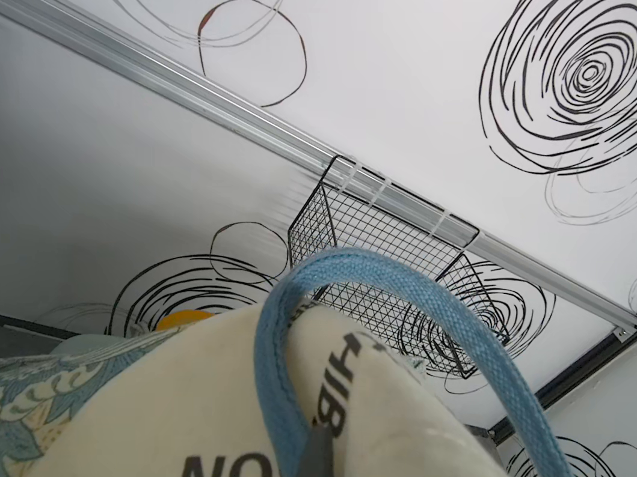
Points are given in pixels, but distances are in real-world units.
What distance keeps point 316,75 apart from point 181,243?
301 mm

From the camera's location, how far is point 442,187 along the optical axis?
574mm

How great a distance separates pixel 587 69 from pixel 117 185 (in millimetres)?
621

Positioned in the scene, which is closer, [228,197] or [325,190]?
[325,190]

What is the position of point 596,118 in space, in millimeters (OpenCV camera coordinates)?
(389, -158, 531)

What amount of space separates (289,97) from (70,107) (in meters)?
0.25

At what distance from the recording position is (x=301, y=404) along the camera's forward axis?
102mm

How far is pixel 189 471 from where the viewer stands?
0.341ft

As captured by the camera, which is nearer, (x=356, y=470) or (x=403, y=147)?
(x=356, y=470)

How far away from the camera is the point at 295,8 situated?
1.364 ft

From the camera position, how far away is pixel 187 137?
19.66 inches

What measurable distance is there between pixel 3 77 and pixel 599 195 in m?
0.81

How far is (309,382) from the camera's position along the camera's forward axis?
0.10 m

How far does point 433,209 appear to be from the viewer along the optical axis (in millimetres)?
555

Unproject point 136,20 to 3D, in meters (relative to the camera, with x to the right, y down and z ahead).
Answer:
(-0.186, -0.211, 0.413)

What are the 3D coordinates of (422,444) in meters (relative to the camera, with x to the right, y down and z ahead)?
(0.020, 0.036, 0.078)

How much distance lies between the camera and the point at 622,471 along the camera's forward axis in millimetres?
795

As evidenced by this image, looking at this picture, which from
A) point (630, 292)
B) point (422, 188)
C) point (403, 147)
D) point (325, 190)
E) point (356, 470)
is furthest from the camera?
point (630, 292)

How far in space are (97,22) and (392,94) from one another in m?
0.32

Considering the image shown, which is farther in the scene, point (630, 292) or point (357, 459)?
point (630, 292)

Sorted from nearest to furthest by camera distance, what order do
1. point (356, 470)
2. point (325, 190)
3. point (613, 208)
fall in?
point (356, 470), point (325, 190), point (613, 208)

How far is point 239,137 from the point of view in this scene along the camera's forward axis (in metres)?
0.50

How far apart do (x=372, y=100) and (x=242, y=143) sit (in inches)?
6.69
